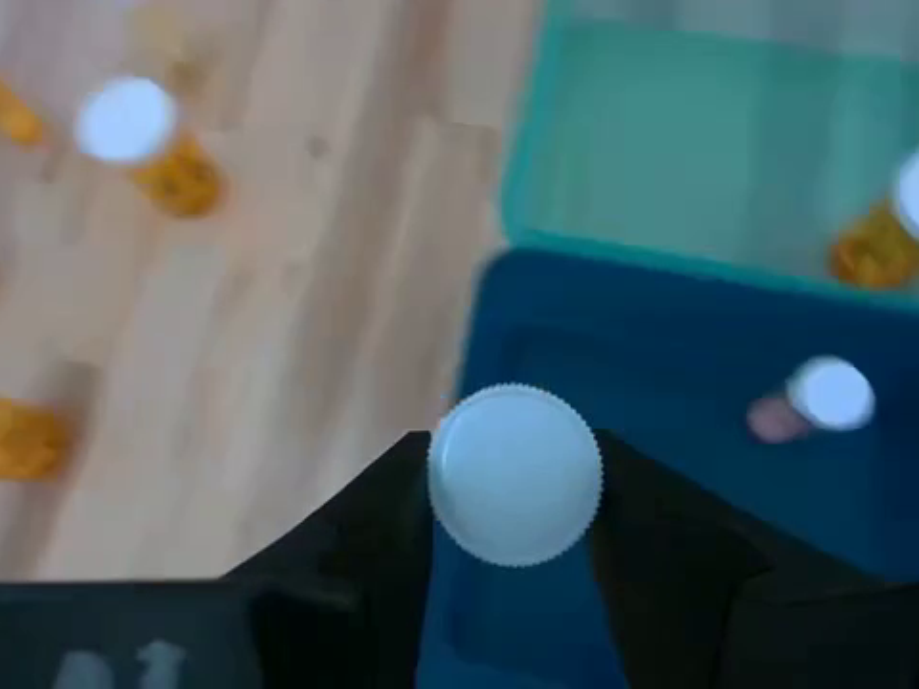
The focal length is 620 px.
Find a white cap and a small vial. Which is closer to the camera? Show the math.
White cap: pixel (514, 460), depth ≈ 8.7 cm
Small vial: pixel (826, 402), depth ≈ 23.1 cm
Compare the depths: 8.7 < 23.1
Closer: white cap
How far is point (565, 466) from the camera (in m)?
0.086
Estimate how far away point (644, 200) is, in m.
0.325
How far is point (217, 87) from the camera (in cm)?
36.4
